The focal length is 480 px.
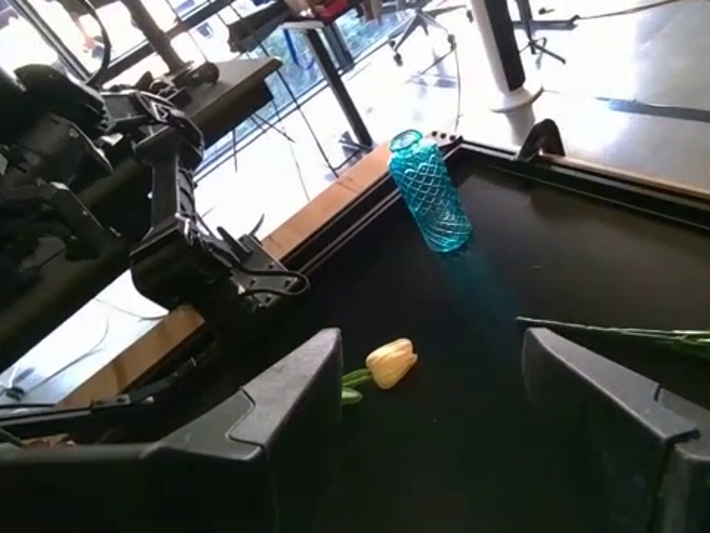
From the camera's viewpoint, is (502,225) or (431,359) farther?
(502,225)

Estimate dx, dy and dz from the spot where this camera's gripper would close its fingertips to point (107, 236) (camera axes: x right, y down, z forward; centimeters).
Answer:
(-19.2, -4.0, 24.2)

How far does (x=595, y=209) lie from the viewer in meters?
0.477

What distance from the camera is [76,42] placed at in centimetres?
279.6

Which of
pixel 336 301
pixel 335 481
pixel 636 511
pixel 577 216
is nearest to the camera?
pixel 636 511

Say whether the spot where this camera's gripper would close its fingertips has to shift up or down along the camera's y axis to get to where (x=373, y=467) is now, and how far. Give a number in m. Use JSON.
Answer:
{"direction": "down", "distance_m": 0.145}

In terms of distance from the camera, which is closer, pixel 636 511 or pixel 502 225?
pixel 636 511

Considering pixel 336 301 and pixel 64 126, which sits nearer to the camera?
pixel 64 126

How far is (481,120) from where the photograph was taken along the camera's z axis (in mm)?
2432

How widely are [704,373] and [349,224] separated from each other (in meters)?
0.444

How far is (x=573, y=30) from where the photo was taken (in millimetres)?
2706

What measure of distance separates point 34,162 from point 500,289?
40.3 cm

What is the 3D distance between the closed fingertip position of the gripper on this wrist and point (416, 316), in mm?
386

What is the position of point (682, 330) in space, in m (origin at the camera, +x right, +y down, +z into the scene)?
(0.244, 0.048, 0.336)

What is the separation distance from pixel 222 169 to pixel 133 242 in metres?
2.731

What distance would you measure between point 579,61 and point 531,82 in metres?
0.271

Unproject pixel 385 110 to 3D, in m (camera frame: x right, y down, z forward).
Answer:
(0.202, -1.004, 3.088)

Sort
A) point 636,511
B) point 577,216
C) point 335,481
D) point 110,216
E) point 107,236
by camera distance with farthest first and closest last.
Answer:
point 110,216, point 577,216, point 335,481, point 107,236, point 636,511

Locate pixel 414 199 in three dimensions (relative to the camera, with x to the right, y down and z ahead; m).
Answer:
(0.064, -0.071, 0.505)

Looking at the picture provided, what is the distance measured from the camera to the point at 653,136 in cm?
176.7

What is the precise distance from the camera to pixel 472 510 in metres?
0.331

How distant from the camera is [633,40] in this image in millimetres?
2324

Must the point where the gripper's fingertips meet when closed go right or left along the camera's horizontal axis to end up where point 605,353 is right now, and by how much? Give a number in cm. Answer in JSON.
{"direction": "right", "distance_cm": 17.9}

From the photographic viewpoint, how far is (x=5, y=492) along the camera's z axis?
3.6 centimetres

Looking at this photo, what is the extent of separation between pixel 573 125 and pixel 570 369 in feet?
7.505

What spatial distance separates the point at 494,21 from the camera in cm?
217.9

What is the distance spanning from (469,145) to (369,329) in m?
0.298
